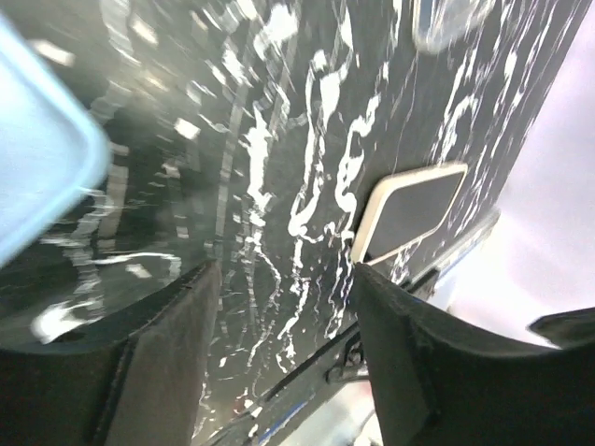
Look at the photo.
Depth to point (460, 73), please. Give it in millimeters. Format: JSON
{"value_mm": 273}

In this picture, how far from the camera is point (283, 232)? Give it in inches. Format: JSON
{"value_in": 8.4}

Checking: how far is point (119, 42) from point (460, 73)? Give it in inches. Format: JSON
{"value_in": 9.8}

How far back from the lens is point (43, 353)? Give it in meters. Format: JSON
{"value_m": 0.043}

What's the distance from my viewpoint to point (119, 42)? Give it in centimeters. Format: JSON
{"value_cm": 10.6}

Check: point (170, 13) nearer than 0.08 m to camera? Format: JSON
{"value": false}

